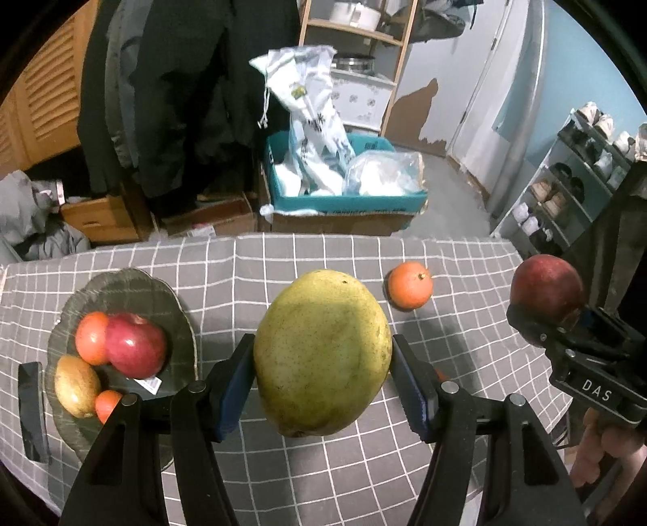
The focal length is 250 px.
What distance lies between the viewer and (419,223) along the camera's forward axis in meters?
1.07

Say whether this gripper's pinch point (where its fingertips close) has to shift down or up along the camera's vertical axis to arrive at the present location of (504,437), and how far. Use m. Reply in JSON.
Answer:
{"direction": "down", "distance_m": 0.017}

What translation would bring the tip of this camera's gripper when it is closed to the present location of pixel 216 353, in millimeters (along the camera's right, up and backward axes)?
(-111, -50, -105)

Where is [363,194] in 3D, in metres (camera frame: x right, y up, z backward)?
(0.091, 0.171, -0.513)

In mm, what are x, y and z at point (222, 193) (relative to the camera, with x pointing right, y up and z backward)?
(-336, 271, -763)

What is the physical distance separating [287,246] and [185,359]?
0.20 meters

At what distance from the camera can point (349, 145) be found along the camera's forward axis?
1.948 ft

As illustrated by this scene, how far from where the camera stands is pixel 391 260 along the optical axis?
35.9 cm

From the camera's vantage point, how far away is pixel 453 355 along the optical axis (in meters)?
0.31

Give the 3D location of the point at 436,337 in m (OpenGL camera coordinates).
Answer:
(0.164, -0.092, -0.321)

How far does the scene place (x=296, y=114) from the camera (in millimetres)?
404

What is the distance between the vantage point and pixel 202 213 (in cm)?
68.0

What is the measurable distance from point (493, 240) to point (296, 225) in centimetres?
42.5

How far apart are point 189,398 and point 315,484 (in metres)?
0.21

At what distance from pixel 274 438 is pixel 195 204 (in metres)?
0.76

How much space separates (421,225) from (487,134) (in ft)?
3.43

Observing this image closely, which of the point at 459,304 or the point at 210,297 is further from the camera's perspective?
the point at 459,304

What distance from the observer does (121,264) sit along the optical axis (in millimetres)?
270

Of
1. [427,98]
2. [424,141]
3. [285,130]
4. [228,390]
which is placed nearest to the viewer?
[228,390]

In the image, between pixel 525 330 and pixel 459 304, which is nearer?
pixel 525 330

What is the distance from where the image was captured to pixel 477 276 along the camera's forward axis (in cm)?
39.6

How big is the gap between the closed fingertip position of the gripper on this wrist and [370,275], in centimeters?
23.0

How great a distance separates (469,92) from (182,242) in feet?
6.35

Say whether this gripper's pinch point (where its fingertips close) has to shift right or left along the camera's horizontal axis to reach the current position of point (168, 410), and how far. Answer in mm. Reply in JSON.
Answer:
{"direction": "left", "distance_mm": 50}

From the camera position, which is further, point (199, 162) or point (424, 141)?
point (424, 141)

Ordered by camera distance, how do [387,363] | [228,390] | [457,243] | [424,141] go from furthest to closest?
[424,141]
[457,243]
[387,363]
[228,390]

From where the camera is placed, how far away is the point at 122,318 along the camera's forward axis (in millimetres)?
186
